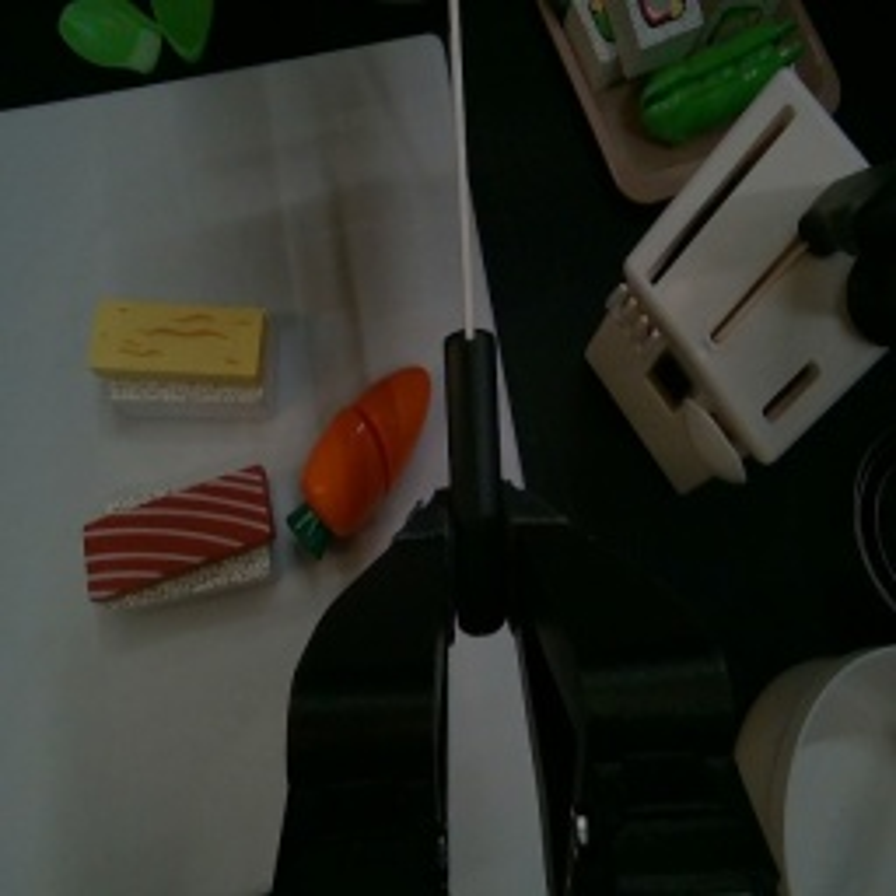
If the yellow-topped block at [159, 341] is pushed straight away from the carrot, which way does the yellow-topped block at [159, 341] slide in the image, left or right? left
Camera's view: is leftward or rightward the way to push the yellow-topped block at [159, 341] so it ends up touching the carrot? rightward
Hit the white cutting board at [141, 750] from its left side, as seen in the image: would it move toward the picture's middle? yes
With sorted(objs, key=lambda o: -o.x), would the white cutting board at [141, 750] appear before or after a detection at the image's centre column? after
